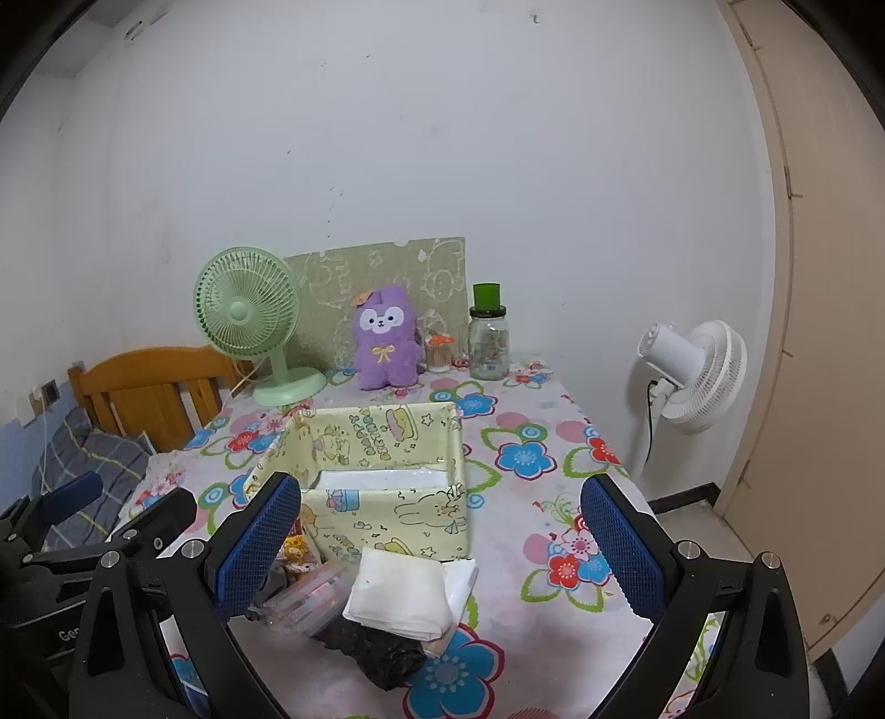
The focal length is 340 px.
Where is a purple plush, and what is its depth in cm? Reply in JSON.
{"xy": [388, 355], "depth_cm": 67.2}
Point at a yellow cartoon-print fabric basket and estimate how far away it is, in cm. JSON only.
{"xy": [416, 520], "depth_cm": 26.7}
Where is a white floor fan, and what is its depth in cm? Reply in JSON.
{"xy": [702, 368], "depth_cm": 61.8}
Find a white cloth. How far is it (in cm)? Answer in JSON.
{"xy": [397, 595], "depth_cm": 21.9}
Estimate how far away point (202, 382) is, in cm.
79.2
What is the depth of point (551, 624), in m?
0.219
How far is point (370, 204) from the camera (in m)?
0.681
